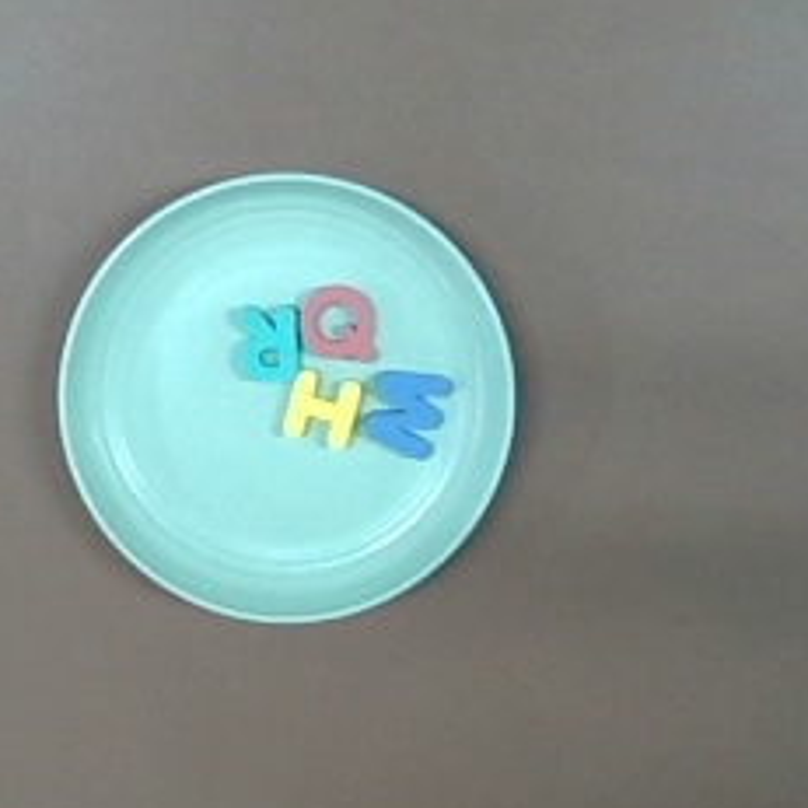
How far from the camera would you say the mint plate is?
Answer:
approx. 619 mm
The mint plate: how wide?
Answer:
approx. 200 mm
